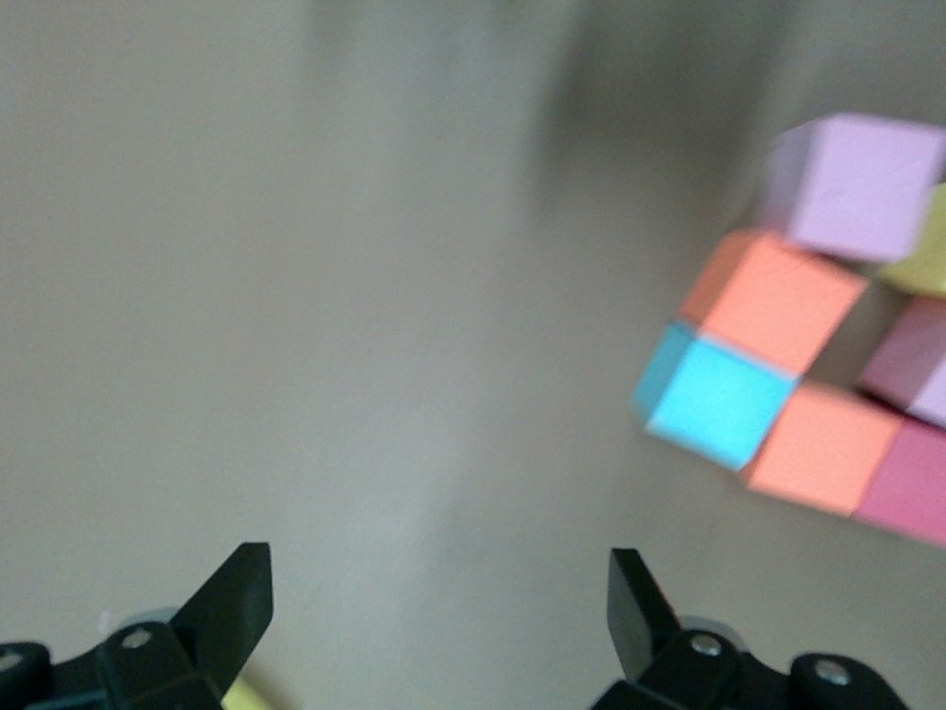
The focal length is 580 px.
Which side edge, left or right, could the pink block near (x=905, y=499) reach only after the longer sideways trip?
Left.

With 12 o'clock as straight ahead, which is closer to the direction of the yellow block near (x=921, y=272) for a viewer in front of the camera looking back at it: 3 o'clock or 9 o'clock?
9 o'clock.

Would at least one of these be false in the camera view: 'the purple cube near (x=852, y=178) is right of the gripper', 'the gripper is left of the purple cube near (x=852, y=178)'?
No.

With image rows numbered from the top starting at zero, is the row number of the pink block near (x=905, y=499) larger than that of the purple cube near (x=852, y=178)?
Yes.

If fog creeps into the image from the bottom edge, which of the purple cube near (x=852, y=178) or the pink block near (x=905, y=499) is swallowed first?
The pink block.

